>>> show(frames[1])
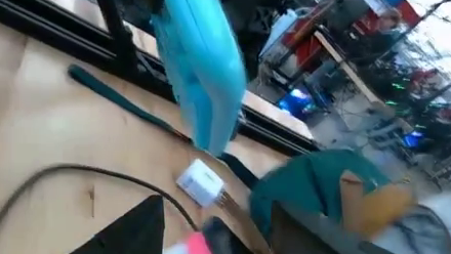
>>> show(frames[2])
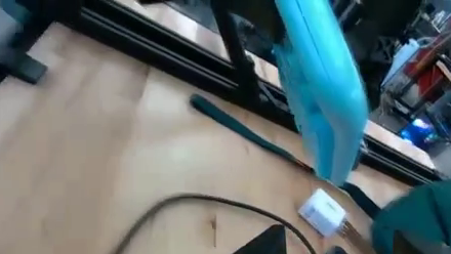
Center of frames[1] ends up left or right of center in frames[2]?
Right.
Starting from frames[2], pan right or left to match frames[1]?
Right.
